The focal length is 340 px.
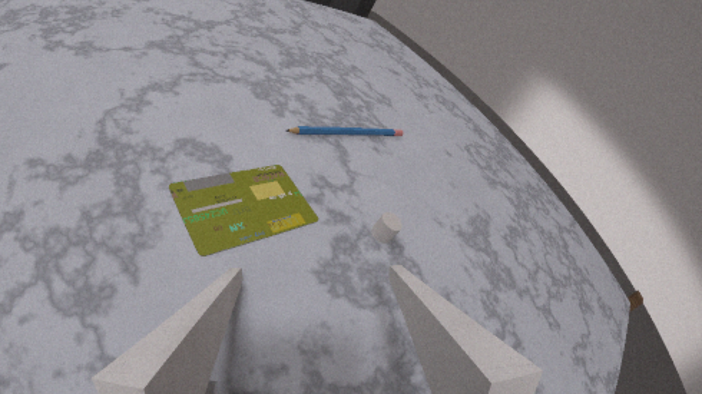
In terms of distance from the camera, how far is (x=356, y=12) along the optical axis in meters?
1.550

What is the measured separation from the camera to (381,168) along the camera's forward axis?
307 millimetres

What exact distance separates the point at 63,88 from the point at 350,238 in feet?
0.823

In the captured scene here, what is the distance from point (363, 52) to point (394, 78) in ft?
0.254

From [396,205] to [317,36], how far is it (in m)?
0.349

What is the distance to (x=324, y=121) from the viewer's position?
317 mm

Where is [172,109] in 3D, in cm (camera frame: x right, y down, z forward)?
(-13.5, -6.8, 22.9)

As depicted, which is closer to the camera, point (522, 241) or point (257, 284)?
point (257, 284)

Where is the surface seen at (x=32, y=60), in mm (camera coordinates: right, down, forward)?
(-273, -123, 183)

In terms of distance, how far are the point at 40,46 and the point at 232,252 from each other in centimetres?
28.3

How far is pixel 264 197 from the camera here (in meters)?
0.214

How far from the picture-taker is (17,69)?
16.9 cm

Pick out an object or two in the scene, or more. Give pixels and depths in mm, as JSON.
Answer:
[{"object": "pencil", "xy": [344, 131], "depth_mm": 309}, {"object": "cap", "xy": [386, 228], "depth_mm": 231}, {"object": "card", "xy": [239, 208], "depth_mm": 198}]

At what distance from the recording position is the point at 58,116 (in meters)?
0.168

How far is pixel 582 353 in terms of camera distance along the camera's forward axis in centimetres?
27.4

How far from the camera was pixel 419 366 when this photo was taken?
0.600ft
